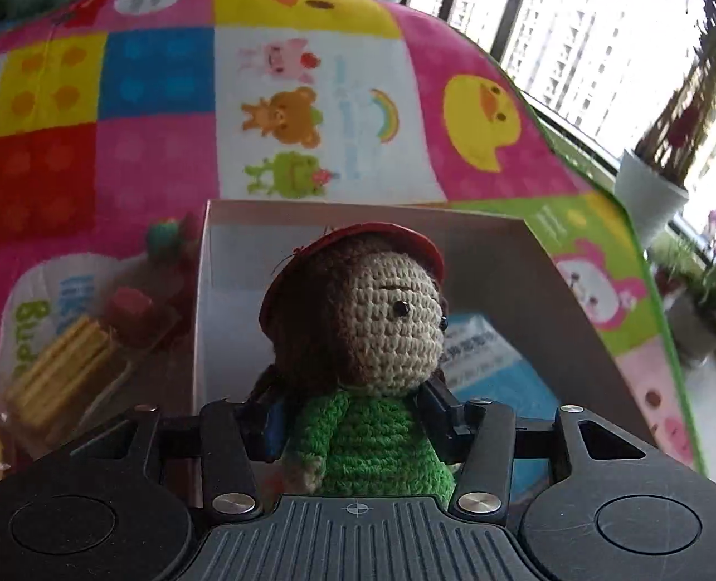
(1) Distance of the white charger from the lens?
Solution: I'd need a view that shows the white charger, and this one doesn't.
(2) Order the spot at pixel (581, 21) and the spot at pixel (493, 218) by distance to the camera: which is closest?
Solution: Of the spot at pixel (581, 21) and the spot at pixel (493, 218), nearest the camera position is the spot at pixel (493, 218).
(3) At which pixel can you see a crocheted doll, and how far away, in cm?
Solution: (355, 354), 11.3 centimetres
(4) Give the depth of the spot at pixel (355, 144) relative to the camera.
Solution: Looking through the camera, the spot at pixel (355, 144) is about 35.5 centimetres away.
